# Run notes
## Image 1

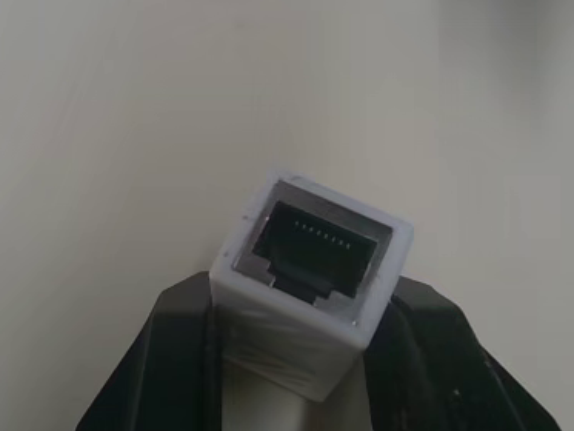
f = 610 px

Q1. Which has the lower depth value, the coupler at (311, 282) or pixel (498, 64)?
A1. That would be the coupler at (311, 282).

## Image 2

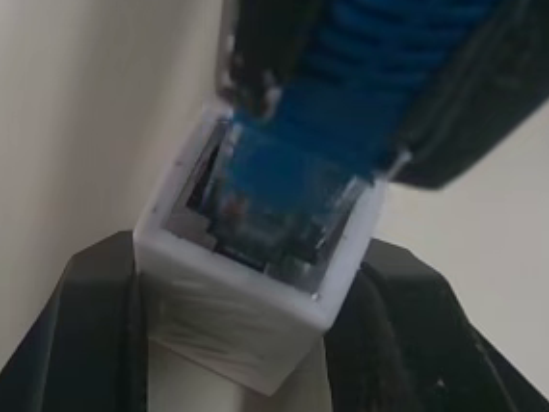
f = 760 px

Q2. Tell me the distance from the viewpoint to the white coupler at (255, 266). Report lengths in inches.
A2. It's about 3.0 inches away.

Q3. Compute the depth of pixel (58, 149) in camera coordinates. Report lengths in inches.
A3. I'd say 4.4 inches.

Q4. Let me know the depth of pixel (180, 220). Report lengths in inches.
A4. Depth: 3.0 inches.

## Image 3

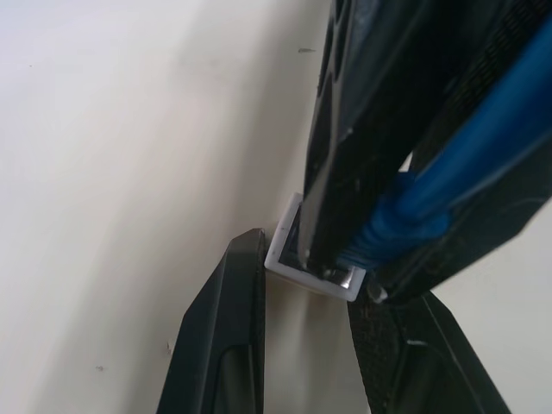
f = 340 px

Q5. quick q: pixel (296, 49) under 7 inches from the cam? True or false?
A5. true

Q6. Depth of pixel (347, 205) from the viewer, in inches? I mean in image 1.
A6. Estimated at 3.2 inches.

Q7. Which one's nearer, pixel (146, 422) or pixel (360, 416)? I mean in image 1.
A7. Pixel (146, 422) is nearer the lens.

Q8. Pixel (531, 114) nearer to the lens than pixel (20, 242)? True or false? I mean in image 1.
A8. false

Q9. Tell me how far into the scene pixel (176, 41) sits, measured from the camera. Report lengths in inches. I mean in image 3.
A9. 5.0 inches from the camera.

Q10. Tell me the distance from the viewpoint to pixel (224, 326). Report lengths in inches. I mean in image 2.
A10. It's 3.3 inches away.

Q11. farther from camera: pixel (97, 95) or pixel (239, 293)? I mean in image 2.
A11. Pixel (97, 95) is farther.

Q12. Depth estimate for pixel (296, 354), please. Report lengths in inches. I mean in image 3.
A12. 3.6 inches, roughly.

